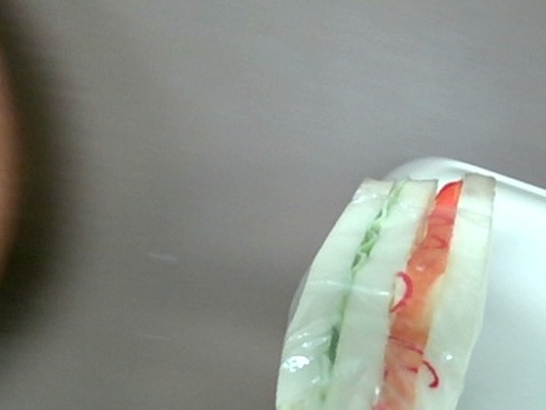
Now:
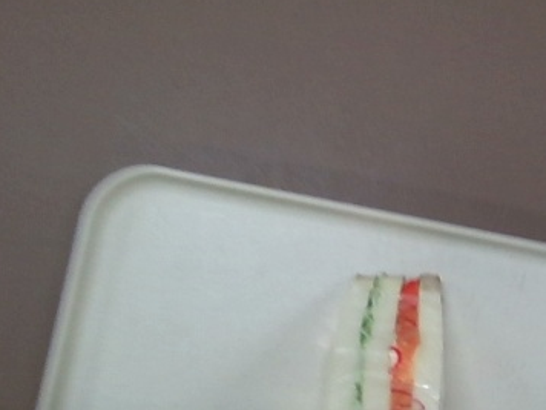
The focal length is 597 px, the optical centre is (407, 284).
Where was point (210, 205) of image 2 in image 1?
[514, 207]
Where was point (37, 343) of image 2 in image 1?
hidden
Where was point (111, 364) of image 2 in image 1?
hidden
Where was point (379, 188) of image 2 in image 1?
out of view
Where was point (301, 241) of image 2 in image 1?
out of view
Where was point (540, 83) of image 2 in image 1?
out of view
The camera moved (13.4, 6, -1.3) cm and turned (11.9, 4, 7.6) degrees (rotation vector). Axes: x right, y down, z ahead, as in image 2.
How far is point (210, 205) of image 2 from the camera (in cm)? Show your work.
In image 1: (514, 207)
Lens distortion: small
Without the rotation = (514, 207) rotated by (-11.9, -4, -7.6) degrees = (468, 321)
Parallax in x = 468 − 210 = 258 px
Pixels from centre = 468 − 407 = 61 px
Depth = (focal length × move right − pixels from centre × move ahead) ÷ parallax = (597 × 13.4 − 61 × (-1.3)) ÷ 258 = (7999.8 − (-79.3)) ÷ 258 = 8079.1 ÷ 258 = 31.3 cm
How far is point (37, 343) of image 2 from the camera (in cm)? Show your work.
In image 1: hidden, so can't triangulate
Depth ≈ 30.6 cm
